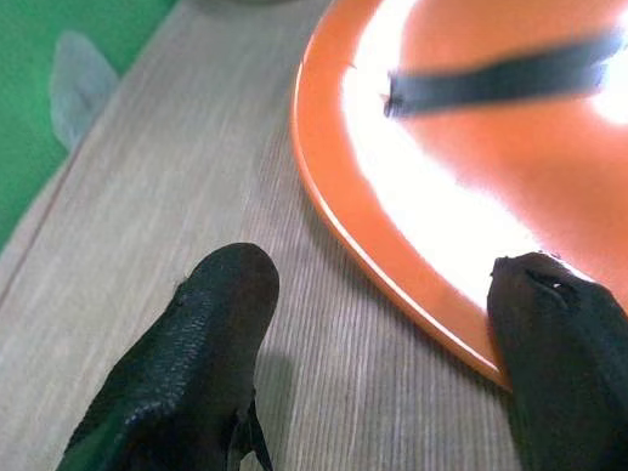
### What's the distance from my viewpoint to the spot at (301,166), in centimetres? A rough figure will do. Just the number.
14

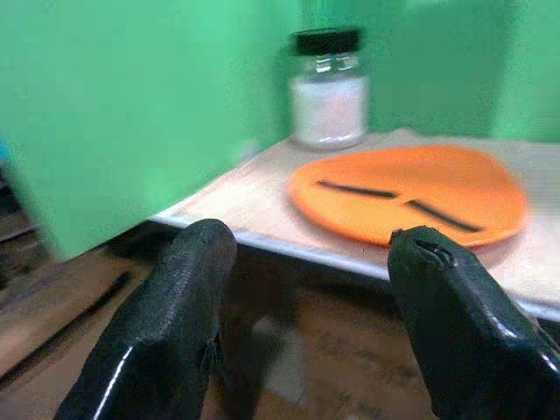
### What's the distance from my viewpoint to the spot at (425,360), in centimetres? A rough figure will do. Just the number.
8

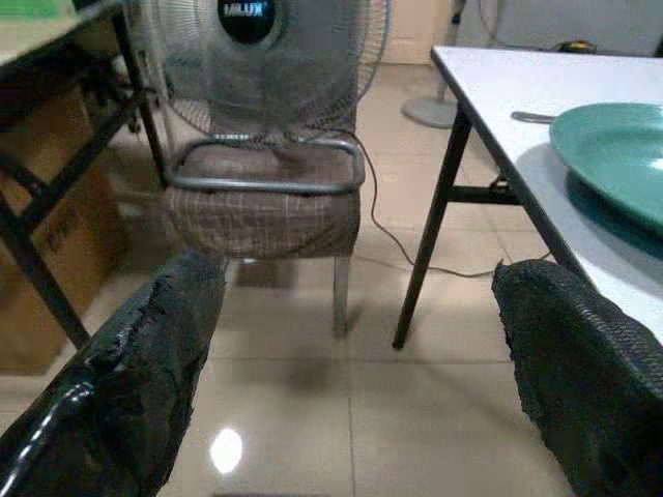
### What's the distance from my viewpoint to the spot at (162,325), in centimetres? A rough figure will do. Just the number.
7

